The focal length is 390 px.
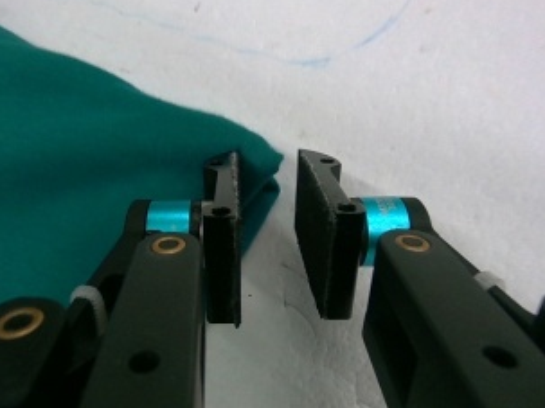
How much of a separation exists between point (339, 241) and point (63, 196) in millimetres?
89

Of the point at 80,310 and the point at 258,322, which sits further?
the point at 258,322

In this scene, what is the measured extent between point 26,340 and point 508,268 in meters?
0.109

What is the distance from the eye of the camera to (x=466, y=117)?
0.123 meters

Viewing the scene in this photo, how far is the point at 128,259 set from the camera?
76 millimetres

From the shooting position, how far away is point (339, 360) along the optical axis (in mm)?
104

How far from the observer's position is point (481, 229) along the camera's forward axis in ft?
0.363

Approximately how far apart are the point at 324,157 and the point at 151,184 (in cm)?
5.3

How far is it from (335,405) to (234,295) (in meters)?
0.041

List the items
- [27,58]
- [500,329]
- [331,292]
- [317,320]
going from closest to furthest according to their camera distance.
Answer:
[500,329] < [331,292] < [317,320] < [27,58]

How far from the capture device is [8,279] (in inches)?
4.26

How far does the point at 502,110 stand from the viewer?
122 mm

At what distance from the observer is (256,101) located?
13.7cm

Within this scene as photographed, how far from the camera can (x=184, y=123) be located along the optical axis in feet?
0.397

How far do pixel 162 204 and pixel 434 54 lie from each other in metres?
0.101

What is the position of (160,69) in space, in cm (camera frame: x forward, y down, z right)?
(14.9, -5.3, -4.4)

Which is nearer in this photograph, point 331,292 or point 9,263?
point 331,292

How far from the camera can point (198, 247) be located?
2.92 inches

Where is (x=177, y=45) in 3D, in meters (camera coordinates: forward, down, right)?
(0.152, -0.063, -0.038)

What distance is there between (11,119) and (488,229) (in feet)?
0.523

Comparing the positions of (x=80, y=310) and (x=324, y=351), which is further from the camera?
(x=324, y=351)

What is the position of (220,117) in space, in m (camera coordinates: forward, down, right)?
(0.128, -0.028, -0.017)

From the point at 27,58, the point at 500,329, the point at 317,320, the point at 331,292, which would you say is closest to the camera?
the point at 500,329
